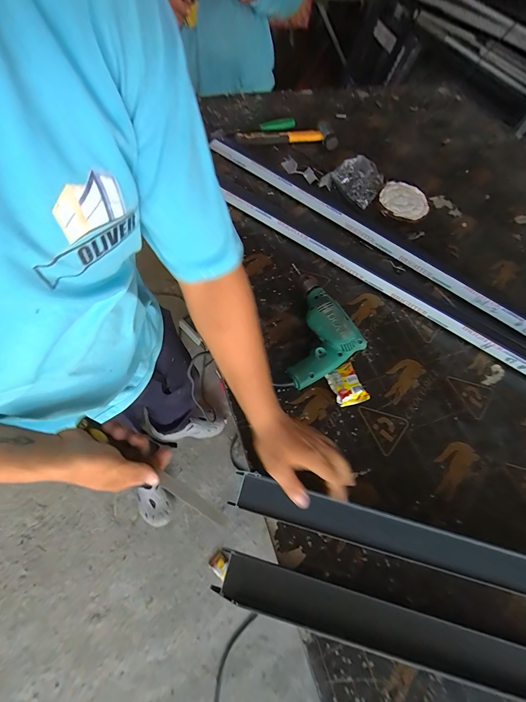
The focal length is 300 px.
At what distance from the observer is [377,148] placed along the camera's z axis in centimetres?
100.2

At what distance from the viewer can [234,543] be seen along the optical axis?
1049 millimetres

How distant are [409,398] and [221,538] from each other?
868 millimetres

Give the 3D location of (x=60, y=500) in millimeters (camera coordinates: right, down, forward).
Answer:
(-742, 548, 1087)

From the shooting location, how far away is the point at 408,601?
16.15 inches

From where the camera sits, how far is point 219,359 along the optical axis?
0.374 m

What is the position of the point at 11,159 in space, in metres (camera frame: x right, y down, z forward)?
(-0.136, -0.103, 0.160)

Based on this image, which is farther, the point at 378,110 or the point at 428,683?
the point at 378,110

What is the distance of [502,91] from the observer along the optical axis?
1.697m

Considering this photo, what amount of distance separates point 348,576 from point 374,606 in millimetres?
42

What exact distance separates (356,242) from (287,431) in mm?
544

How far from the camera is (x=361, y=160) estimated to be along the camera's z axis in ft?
2.721

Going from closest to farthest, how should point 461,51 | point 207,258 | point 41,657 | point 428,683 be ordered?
point 207,258
point 428,683
point 41,657
point 461,51

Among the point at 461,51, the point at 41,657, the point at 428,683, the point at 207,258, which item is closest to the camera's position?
the point at 207,258

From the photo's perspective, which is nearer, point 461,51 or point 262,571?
point 262,571

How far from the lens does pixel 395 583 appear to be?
1.374 feet

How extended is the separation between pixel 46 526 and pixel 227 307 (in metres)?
1.194

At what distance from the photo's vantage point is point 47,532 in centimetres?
102.6

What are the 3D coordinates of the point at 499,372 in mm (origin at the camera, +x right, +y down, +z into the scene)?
(486, 44, 609)

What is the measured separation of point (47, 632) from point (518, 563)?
128.8cm

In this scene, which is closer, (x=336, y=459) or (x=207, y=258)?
(x=207, y=258)

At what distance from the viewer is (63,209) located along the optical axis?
0.192m

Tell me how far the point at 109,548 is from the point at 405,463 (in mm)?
1061
